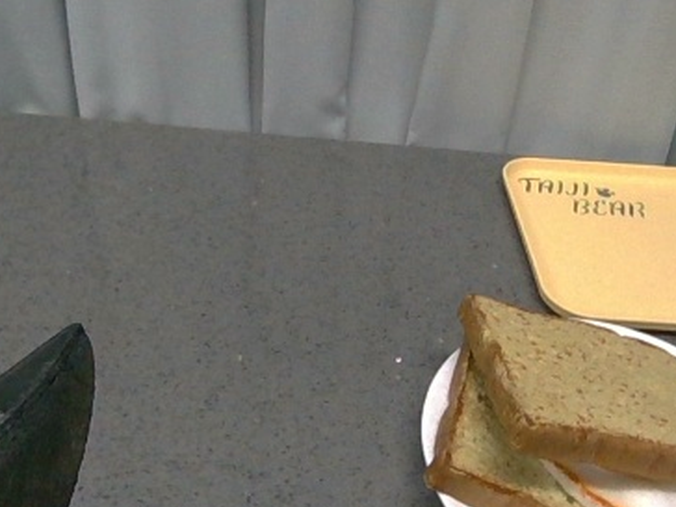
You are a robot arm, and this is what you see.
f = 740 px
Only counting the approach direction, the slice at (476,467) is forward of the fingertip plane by 16.9 centimetres.
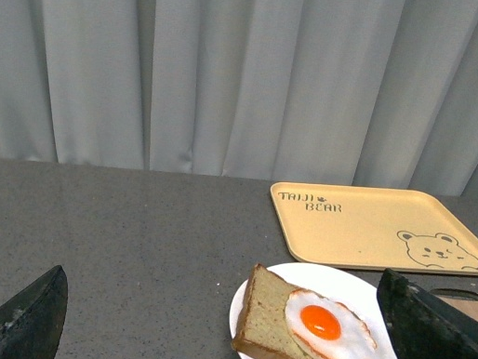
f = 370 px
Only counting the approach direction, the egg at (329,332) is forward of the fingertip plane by 18.3 centimetres.
